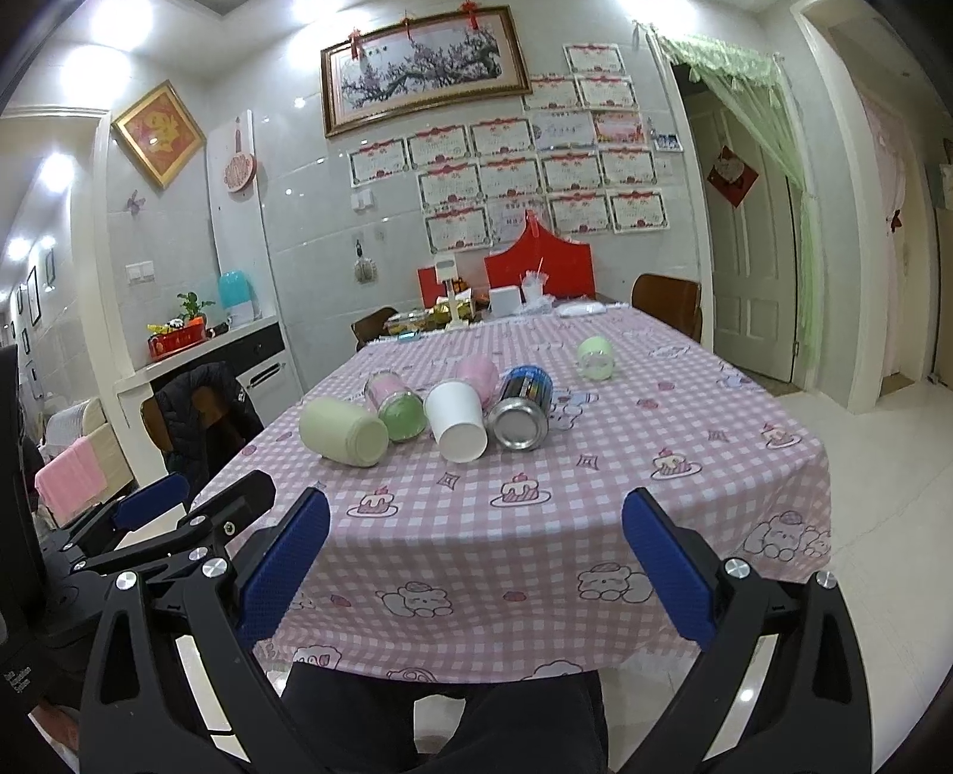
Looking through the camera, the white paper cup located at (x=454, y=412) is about 40.2 cm away.
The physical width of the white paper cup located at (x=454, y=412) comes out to 5.7 cm.
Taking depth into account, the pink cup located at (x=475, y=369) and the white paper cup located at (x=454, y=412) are 14.7 cm apart.
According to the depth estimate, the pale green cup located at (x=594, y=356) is 54.5 cm from the camera.
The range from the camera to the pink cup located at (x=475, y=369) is 53.7 cm.
